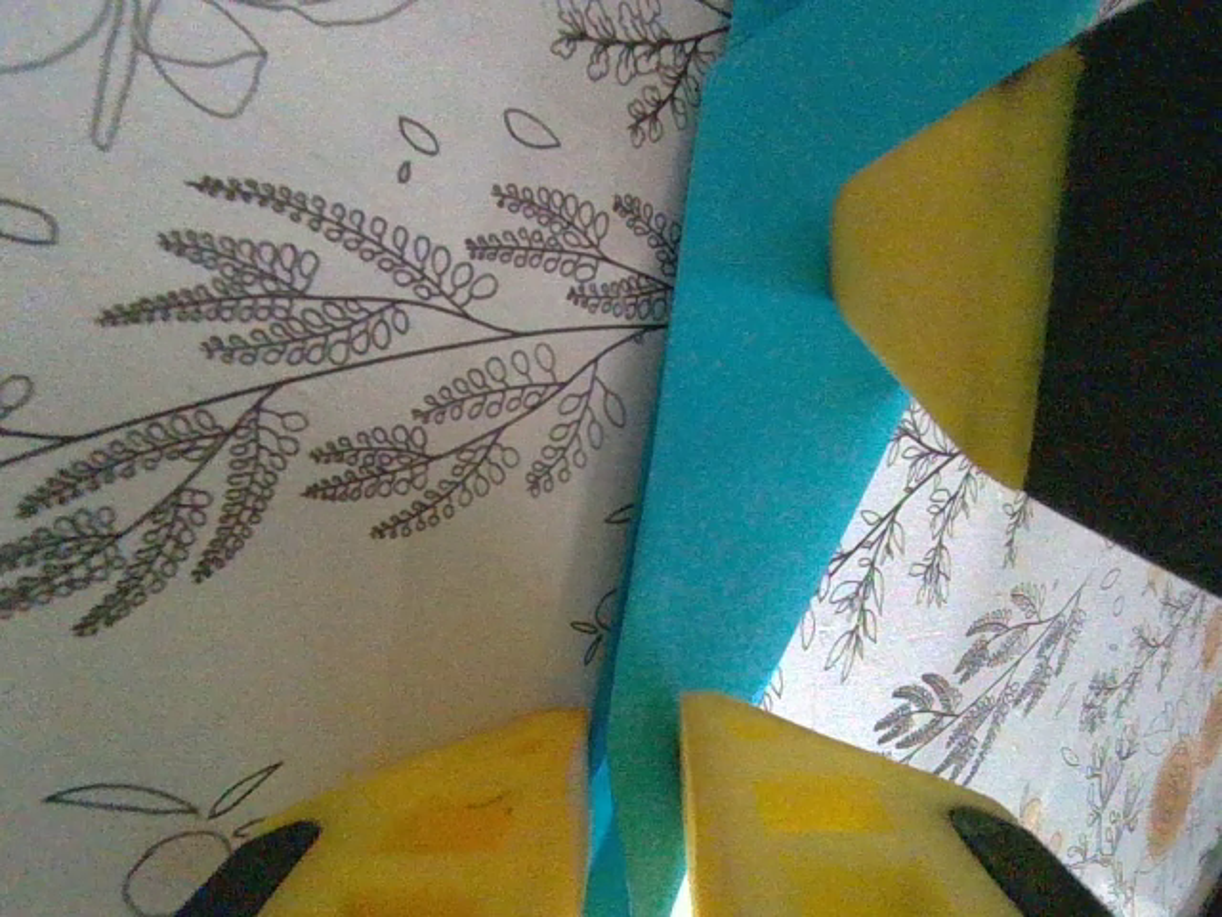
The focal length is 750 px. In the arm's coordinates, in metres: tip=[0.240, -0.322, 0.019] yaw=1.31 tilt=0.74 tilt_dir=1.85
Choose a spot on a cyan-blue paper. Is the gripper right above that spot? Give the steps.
Cyan-blue paper: at (778, 411)
Spot straight below the gripper: (621, 726)
Error right in the image: about 0.025 m
Error up in the image: about 0.040 m
Image right, in the arm's axes = (cos(yaw), sin(yaw)) = (cos(1.31), sin(1.31)) = (0.258, 0.966)
Image up, in the arm's axes = (-sin(yaw), cos(yaw)) = (-0.966, 0.258)
Move = error right * image right + error up * image up = 0.025 * (0.258, 0.966) + 0.040 * (-0.966, 0.258) = (-0.032, 0.034) m
New position = tip + move = (0.240, -0.322) + (-0.032, 0.034) = (0.208, -0.288) m
Distance to move = sqrt((-0.032)^2 + 0.034^2) = 0.047 m
Lined up (within 0.02 m)? 0.047 >= 0.02, so no
